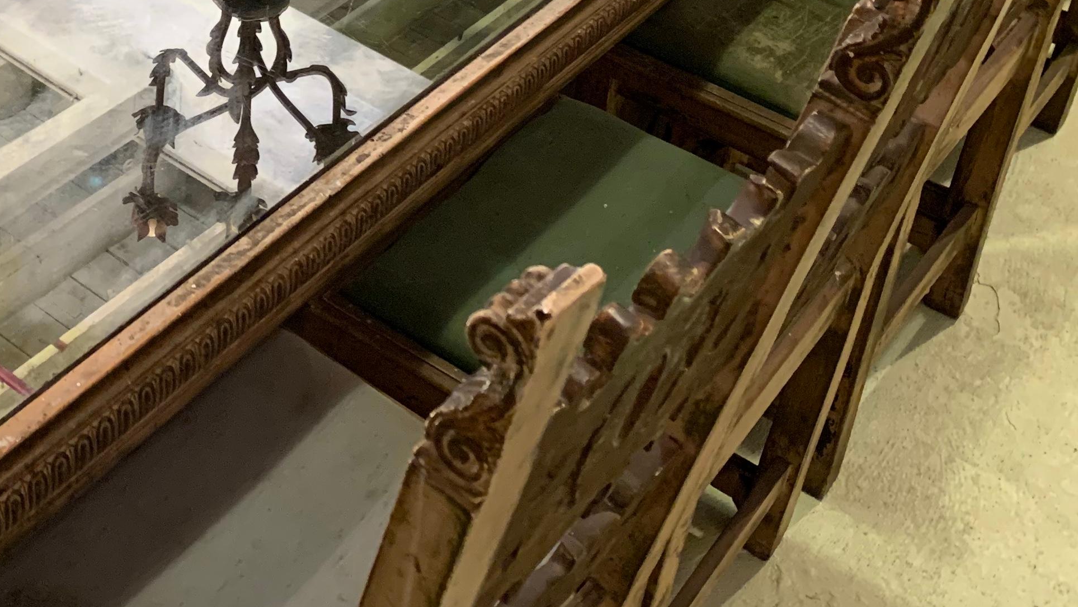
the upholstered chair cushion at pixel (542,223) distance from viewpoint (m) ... 2.03
